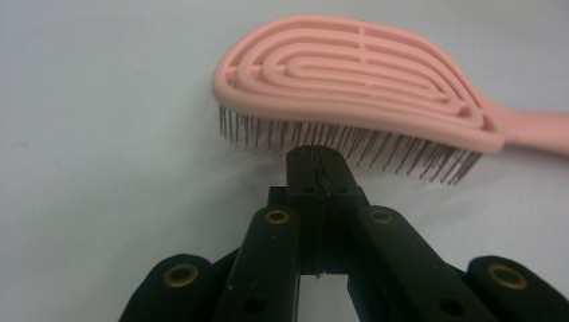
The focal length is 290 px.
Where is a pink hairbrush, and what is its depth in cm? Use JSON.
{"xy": [340, 83], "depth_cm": 9.9}
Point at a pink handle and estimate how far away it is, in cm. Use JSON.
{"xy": [536, 130], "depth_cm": 13.4}
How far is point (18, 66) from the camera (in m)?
0.159
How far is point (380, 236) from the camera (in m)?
0.066
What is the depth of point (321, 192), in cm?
8.1
